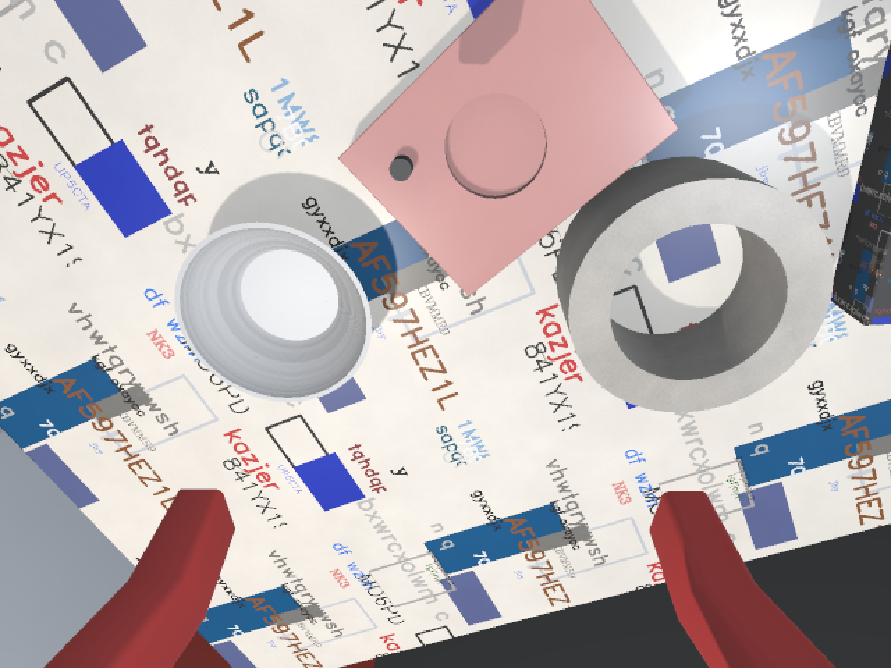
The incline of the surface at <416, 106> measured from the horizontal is 0°.
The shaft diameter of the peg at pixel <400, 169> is 1.0 centimeters.
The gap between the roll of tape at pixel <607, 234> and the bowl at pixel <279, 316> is 9.3 centimeters.
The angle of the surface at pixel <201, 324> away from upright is 33°.
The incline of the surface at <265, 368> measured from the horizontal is 54°.
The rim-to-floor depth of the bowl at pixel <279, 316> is 2.8 centimeters.
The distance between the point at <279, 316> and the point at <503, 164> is 14.6 centimeters.
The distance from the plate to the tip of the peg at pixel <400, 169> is 0.8 centimeters.
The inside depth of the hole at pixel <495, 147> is 0.5 centimeters.
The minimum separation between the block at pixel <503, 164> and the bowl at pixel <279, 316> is 3.1 centimeters.
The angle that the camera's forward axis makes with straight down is 27°.
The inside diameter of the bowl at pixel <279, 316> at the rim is 9.3 centimeters.
